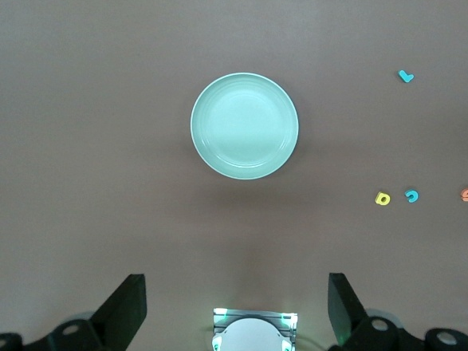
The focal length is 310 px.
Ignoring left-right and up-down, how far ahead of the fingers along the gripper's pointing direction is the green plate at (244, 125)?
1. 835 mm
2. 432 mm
2
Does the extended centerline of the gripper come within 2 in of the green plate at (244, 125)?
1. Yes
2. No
2
